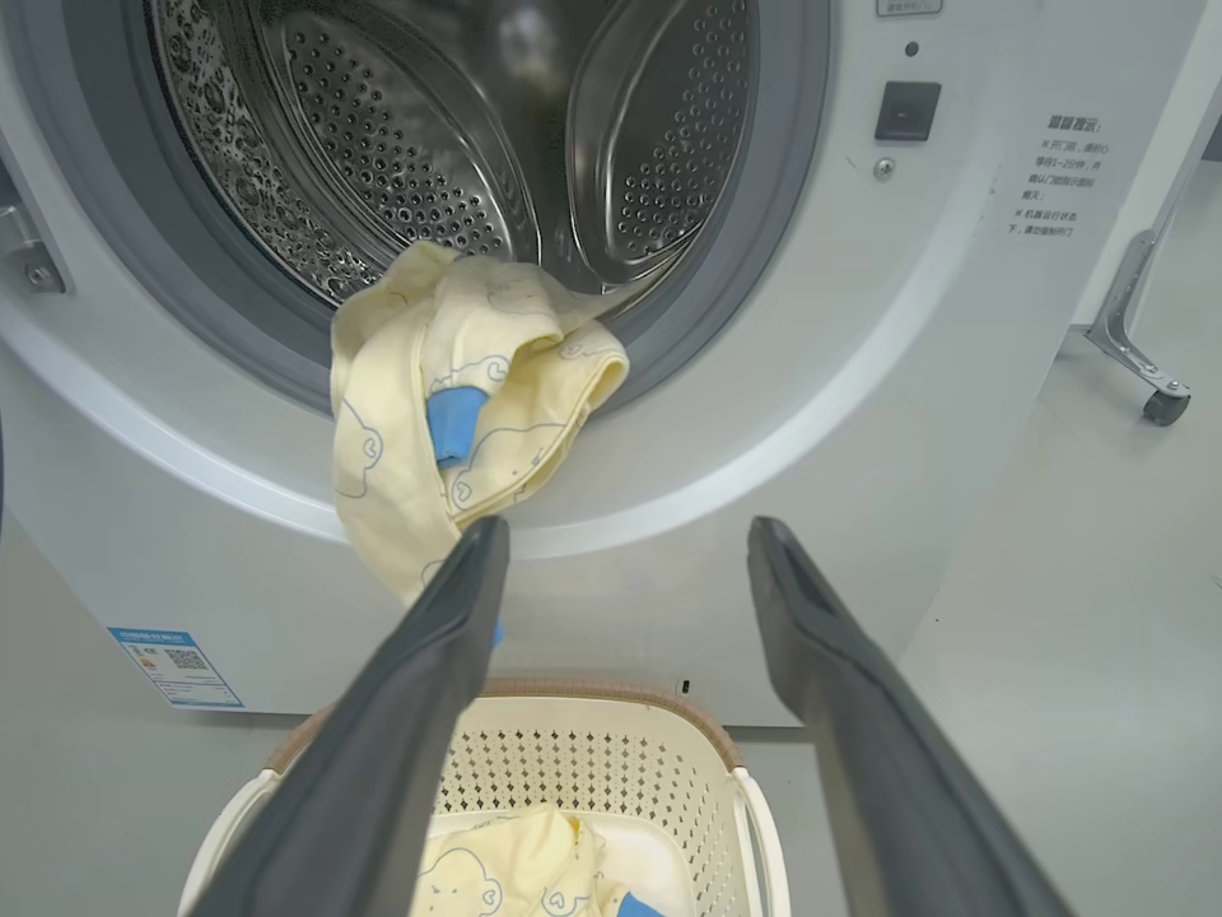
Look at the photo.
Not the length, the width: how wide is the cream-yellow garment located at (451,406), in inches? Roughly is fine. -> approximately 6 inches
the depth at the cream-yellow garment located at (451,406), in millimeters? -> approximately 294 millimeters
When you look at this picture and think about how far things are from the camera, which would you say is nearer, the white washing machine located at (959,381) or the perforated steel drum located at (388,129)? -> the white washing machine
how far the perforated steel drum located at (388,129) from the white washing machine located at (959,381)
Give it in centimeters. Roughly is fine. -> approximately 53 centimeters
